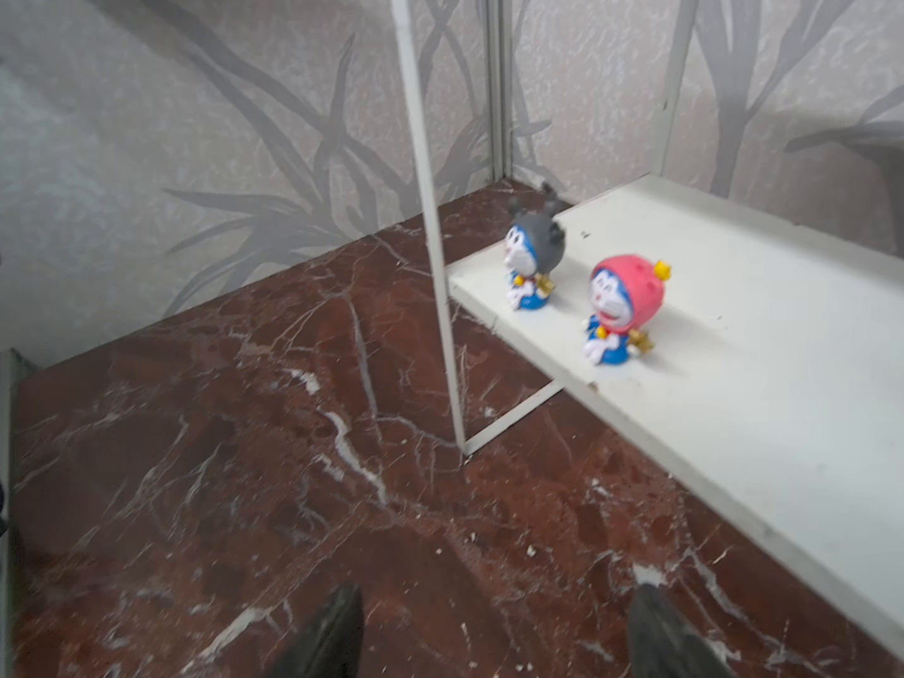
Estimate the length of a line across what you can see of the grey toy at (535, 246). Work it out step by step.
Actual size ≈ 2.8 cm
Edge pixels: (505, 246), (565, 246)
Size in the image = 565 − 505 = 60 px
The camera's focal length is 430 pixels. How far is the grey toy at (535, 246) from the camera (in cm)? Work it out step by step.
Depth = focal length × actual size ÷ size in the image = 430 × 2.8 ÷ 60 = 20.1 cm
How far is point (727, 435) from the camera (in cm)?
16.1
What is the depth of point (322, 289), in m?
0.54
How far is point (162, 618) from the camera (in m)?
0.28
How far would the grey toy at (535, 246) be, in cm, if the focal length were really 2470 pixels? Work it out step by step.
Depth = focal length × actual size ÷ size in the image = 2470 × 2.8 ÷ 60 = 115.3 cm
